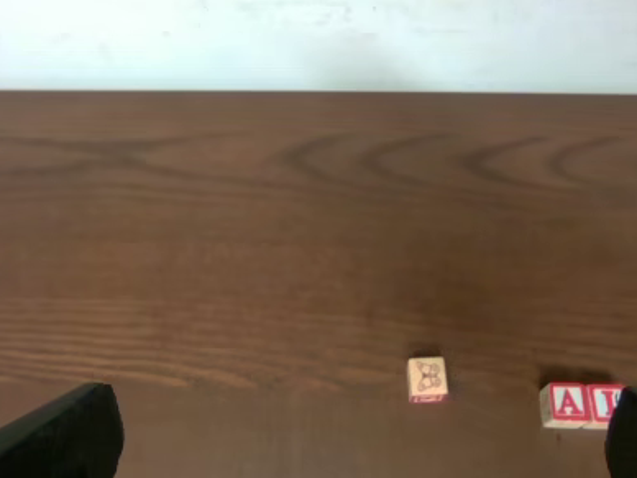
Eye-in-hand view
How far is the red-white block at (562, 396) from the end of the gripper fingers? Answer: approx. 38.8 cm
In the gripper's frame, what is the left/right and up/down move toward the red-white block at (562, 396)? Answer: 16.3 cm right, then 24.3 cm down
